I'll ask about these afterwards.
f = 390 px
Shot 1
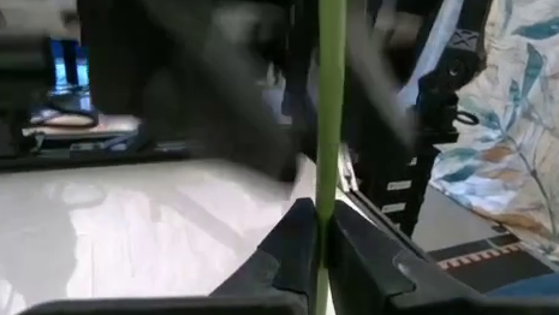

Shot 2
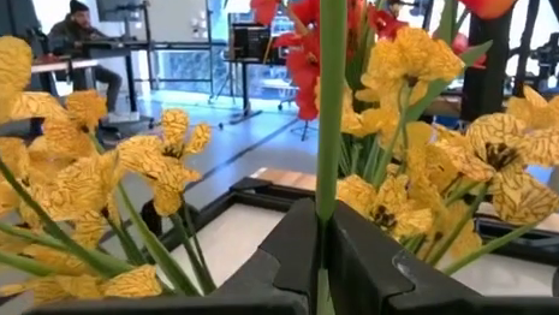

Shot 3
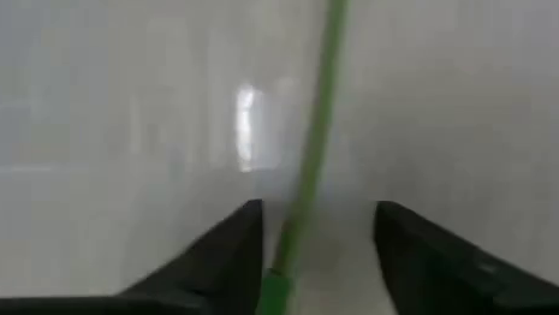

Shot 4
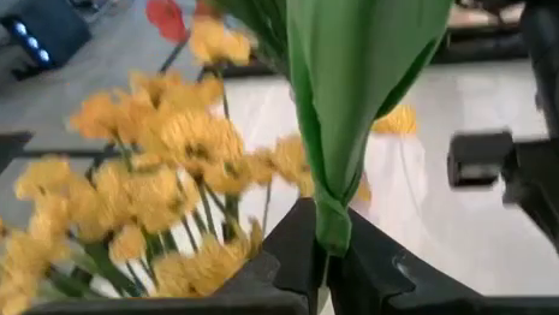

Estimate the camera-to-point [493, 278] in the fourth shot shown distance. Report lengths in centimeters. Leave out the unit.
33.1
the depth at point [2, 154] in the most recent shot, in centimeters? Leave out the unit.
229.4
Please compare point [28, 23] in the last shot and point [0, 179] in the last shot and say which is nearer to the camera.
point [0, 179] in the last shot
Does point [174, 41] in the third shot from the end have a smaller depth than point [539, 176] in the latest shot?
No.
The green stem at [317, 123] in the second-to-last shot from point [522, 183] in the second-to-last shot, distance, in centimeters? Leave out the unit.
5.1
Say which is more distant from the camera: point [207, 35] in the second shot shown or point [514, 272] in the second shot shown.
point [207, 35] in the second shot shown
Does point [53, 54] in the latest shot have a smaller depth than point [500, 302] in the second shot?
No.
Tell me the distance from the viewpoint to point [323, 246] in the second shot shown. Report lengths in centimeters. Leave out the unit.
9.2
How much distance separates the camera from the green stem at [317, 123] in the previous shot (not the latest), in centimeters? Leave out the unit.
9.7
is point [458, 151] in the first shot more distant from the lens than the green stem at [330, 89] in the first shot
Yes.
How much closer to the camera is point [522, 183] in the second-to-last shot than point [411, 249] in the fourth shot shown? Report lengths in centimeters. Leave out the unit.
28.0
